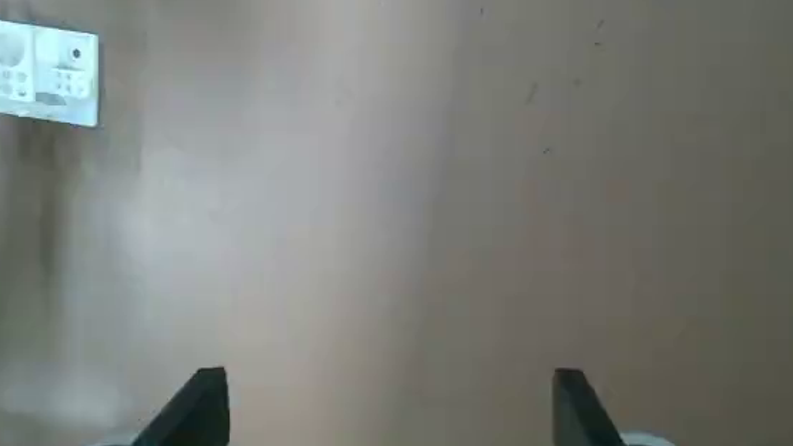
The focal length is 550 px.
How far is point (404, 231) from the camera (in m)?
0.602
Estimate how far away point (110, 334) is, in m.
0.654
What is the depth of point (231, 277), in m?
0.628
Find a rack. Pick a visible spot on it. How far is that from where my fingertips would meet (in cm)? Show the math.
Where the fingertips would meet: at (395, 375), depth: about 15.6 cm
Rack: at (32, 74), depth: about 59.1 cm
Ahead = object depth - fingertip depth = 59.1 - 15.6 = 43.5 cm
Right of the fingertips: about -41.6 cm
Down from the fingertips: about -17.1 cm
Total distance = sqrt(ahead^2 + right^2 + down^2) = sqrt(43.5^2 + (-41.6)^2 + (-17.1)^2) = 62.6 cm
